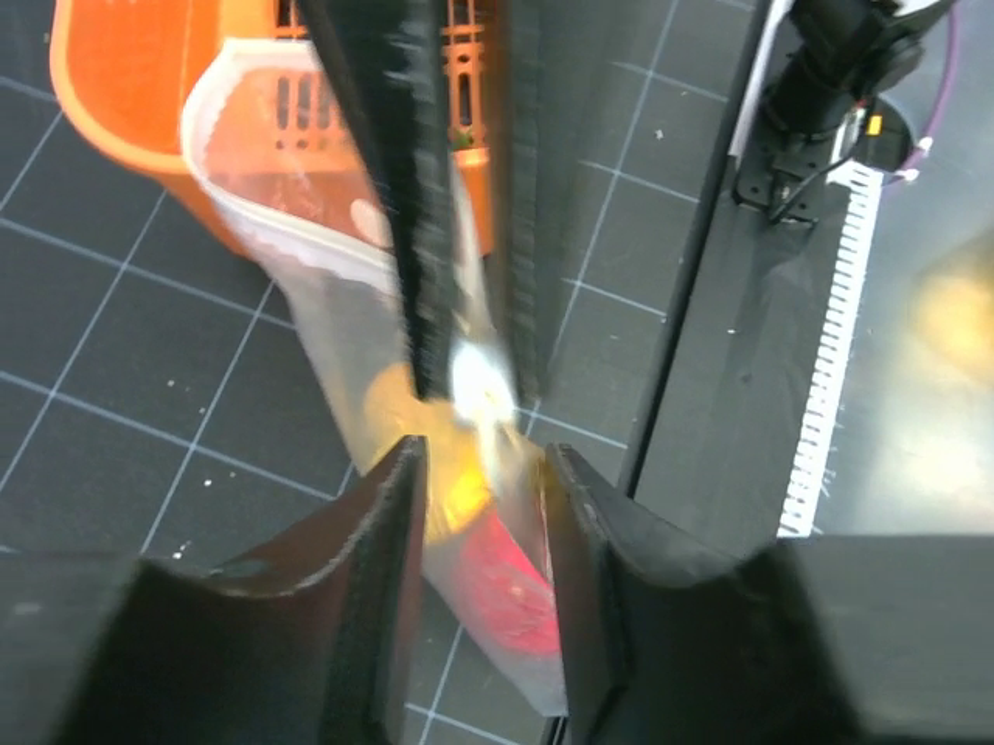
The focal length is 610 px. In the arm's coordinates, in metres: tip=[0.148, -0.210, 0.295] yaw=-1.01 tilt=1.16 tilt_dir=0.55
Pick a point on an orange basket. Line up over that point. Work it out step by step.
Orange basket: pixel (129, 61)
Where the gripper would land: (484, 450)
Gap right in the image ≈ -0.208 m
Gap up in the image ≈ 0.253 m
Image right, in the arm's axes = (cos(yaw), sin(yaw)) = (cos(-1.01), sin(-1.01)) = (0.532, -0.847)
Image up, in the arm's axes = (-sin(yaw), cos(yaw)) = (0.847, 0.532)
Move = gap right × image right + gap up × image up = -0.208 × (0.532, -0.847) + 0.253 × (0.847, 0.532) = (0.104, 0.311) m
New position = tip + move = (0.148, -0.210) + (0.104, 0.311) = (0.252, 0.101) m
Distance to move = √(0.104² + 0.311²) = 0.328 m
Lined up to begin with (within 0.02 m)? 0.328 ≥ 0.02, so no
